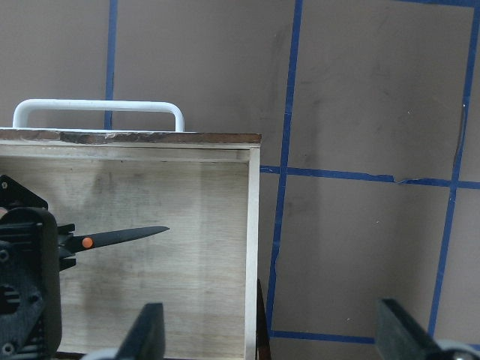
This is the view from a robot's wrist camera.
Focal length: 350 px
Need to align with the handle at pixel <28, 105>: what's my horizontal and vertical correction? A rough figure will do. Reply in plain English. Needs 22 centimetres to the left and 11 centimetres up to point at the handle at pixel <28, 105>.
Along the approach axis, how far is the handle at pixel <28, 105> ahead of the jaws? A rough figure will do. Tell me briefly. Roughly 19 centimetres.
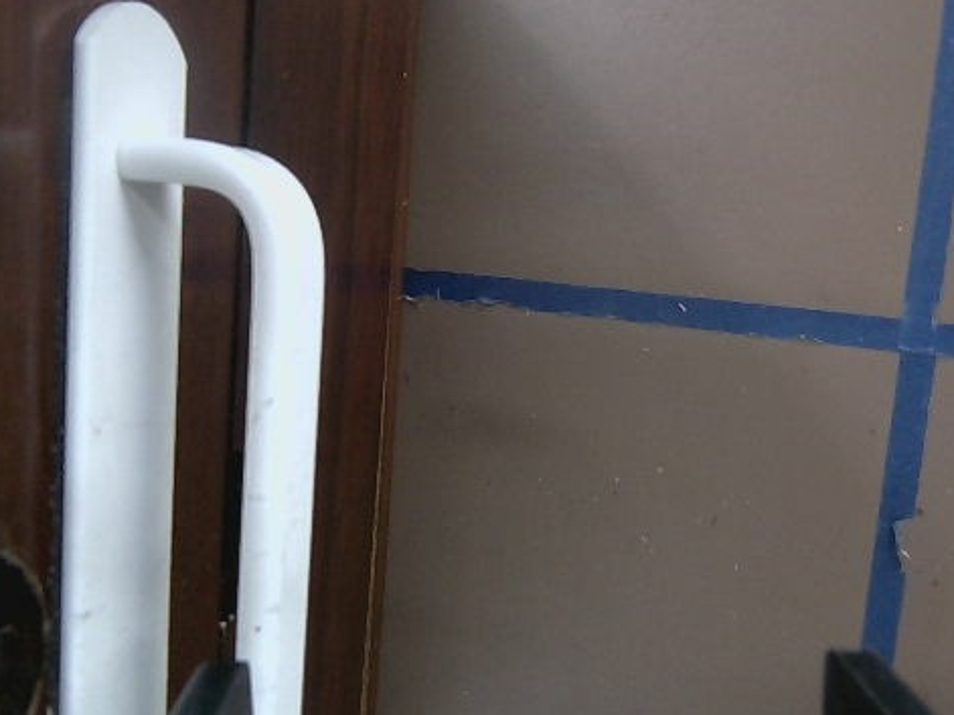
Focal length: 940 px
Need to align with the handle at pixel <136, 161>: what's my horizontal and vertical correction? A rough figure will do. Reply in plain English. Needs 6 centimetres to the left and 9 centimetres up to point at the handle at pixel <136, 161>.
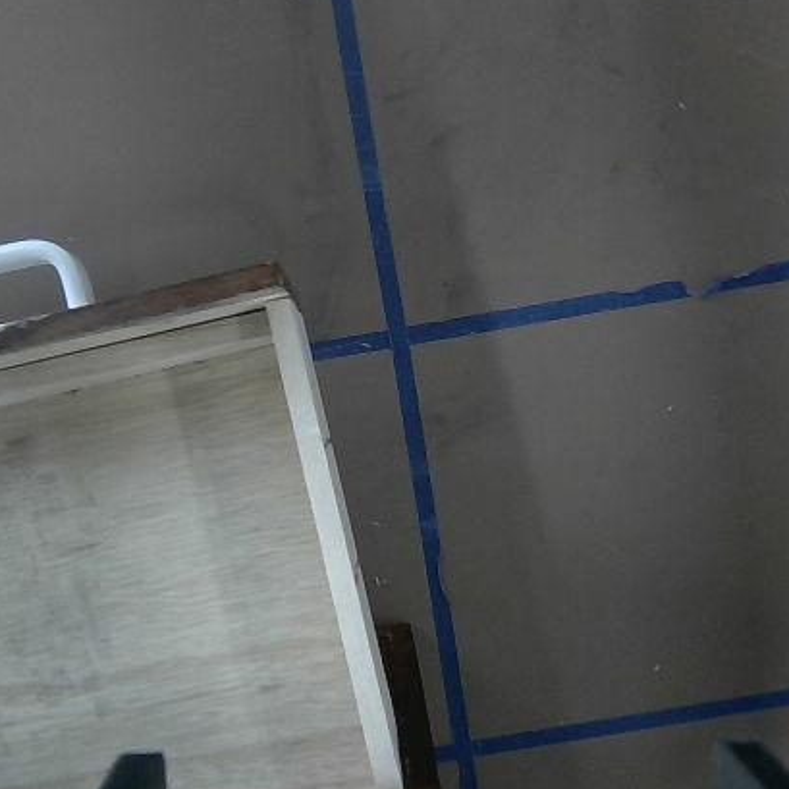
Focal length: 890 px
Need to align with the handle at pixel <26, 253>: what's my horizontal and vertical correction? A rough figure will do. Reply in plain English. Needs 14 centimetres to the left and 11 centimetres up to point at the handle at pixel <26, 253>.
